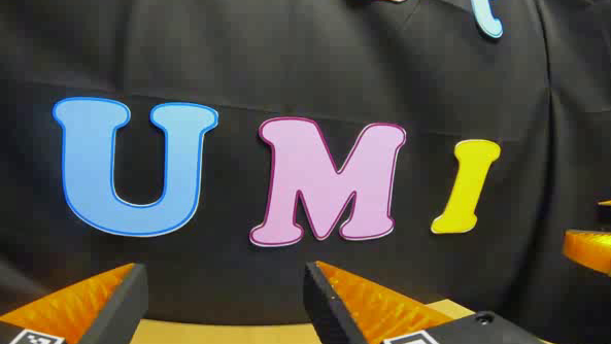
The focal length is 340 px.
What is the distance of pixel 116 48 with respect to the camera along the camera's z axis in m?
0.506

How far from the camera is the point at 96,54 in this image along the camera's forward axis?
0.491 meters

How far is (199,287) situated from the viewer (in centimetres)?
68.1

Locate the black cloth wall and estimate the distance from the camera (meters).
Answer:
(231, 40), 0.597 meters

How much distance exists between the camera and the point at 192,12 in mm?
559

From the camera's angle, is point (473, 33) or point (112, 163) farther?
point (473, 33)

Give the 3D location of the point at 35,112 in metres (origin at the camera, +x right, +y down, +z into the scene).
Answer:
(-0.508, -0.109, 0.462)

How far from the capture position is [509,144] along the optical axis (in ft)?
2.847

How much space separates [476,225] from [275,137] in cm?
66.7

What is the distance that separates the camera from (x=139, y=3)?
0.507 metres

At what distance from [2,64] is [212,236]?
60.3cm

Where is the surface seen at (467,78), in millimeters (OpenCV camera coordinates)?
(453, -257, 789)

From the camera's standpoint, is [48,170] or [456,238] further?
[456,238]

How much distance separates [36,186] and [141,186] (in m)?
0.228

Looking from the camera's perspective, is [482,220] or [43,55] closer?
[43,55]

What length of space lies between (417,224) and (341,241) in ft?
0.695

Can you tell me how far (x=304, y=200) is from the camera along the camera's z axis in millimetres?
694

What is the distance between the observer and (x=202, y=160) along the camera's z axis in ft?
2.000
